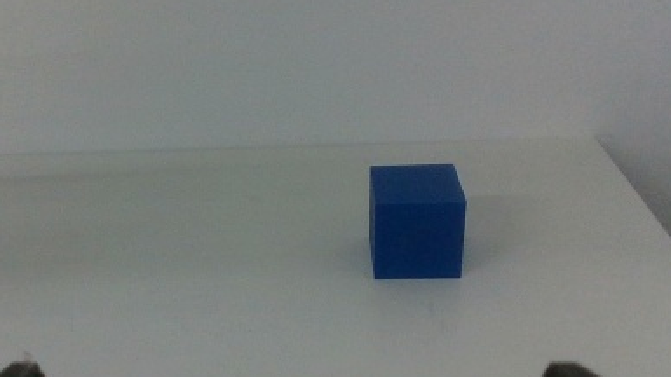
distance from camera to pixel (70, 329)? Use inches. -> 16.5 in
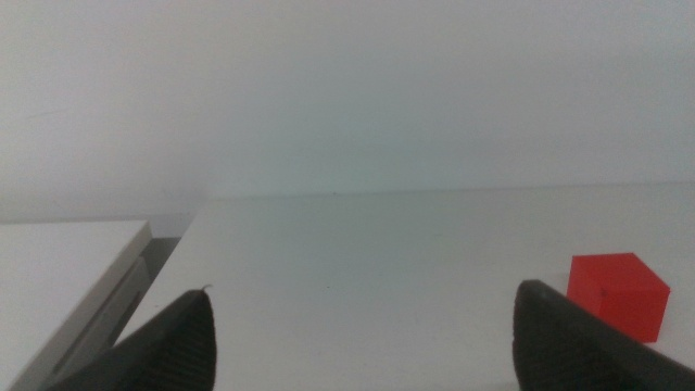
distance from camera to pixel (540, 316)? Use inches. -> 4.1 in
